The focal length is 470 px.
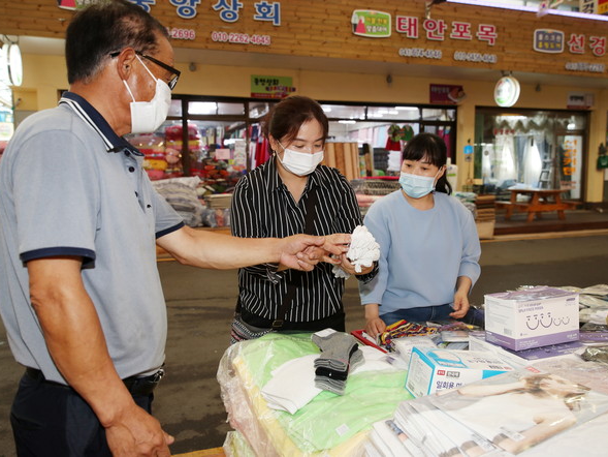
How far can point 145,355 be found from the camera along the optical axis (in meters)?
1.28

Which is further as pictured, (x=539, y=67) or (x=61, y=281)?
(x=539, y=67)

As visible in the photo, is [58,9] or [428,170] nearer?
[428,170]

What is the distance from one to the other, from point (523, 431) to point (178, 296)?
5.26m

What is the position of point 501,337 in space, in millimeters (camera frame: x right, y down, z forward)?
(661, 365, 1568)

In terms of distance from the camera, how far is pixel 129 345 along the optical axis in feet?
4.03

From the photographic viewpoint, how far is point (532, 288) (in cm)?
187

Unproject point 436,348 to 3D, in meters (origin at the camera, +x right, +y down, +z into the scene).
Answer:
(0.42, 0.38, 1.47)

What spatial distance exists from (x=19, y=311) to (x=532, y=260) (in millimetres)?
7941

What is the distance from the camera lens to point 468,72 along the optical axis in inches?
430

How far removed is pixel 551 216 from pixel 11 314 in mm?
12924

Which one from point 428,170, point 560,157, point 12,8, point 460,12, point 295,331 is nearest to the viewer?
point 295,331

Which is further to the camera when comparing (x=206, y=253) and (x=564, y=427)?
(x=206, y=253)

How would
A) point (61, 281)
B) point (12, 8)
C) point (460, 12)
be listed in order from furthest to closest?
point (460, 12), point (12, 8), point (61, 281)

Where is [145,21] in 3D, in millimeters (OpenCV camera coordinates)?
(-436, -567, 1283)

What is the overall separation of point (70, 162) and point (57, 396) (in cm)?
60

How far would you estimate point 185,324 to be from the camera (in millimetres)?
4818

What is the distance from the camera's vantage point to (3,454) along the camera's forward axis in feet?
8.56

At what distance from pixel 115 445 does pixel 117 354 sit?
0.75 ft

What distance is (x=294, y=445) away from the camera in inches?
49.2

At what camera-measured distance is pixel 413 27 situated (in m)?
9.20

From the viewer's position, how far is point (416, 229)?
7.86 ft

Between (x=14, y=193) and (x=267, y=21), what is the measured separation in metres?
8.06
